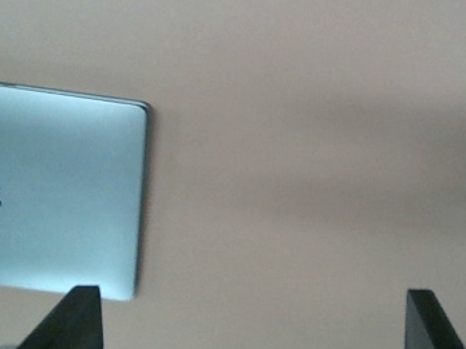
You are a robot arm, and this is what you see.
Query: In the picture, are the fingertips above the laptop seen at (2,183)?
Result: no
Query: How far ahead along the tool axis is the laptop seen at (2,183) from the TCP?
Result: 13.4 in
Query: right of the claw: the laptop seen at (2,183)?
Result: no
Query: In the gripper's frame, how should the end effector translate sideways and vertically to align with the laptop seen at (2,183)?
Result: left 10.7 in, then down 2.0 in
